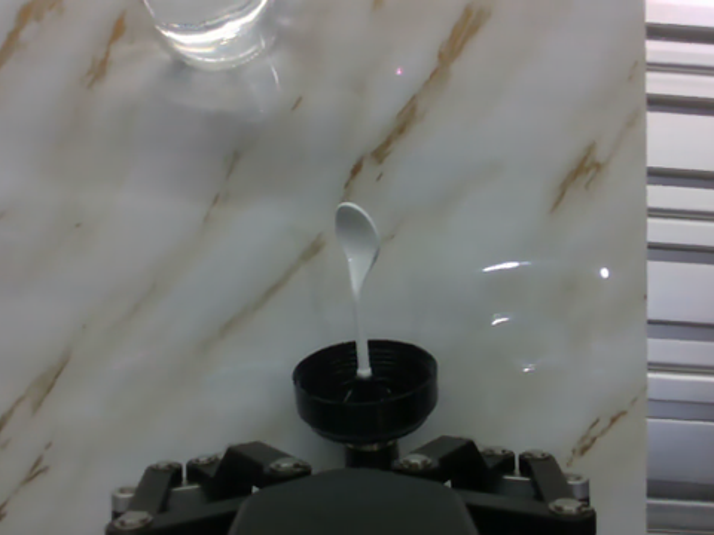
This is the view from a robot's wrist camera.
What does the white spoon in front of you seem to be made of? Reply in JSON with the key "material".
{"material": "plastic"}
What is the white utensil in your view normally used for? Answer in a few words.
Stirring or scooping food
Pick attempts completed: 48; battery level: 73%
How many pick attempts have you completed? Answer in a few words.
48 pick attempts
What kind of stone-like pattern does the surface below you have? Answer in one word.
Marble
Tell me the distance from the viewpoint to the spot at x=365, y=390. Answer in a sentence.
Relative to the camera, the spot at x=365, y=390 sits at a depth of 29.4 cm.
